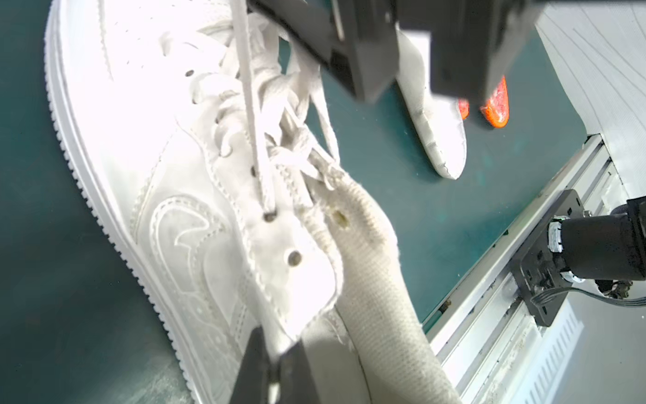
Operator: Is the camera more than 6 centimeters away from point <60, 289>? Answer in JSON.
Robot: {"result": true}
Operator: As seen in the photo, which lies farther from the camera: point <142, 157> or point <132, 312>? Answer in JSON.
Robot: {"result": "point <132, 312>"}
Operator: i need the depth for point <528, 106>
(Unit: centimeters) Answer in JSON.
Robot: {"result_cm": 46.7}
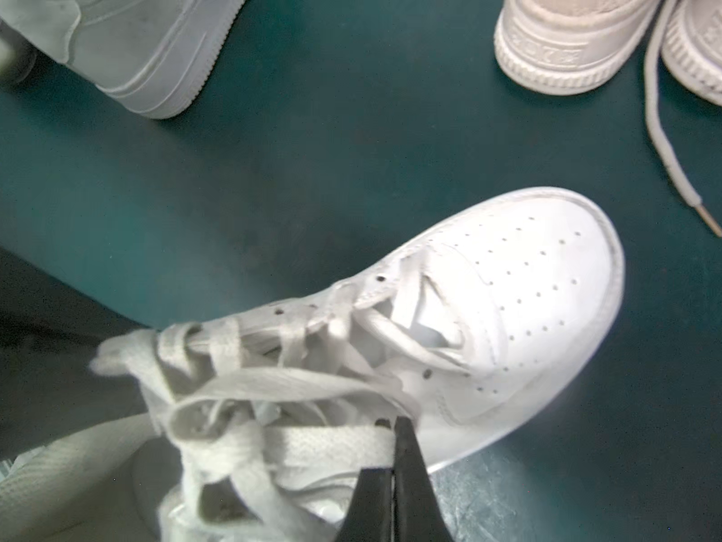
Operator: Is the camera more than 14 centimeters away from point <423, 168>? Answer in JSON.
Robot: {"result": true}
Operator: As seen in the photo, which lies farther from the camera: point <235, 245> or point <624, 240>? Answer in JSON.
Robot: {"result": "point <235, 245>"}
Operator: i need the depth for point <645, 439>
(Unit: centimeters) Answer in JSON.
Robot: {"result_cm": 14.4}
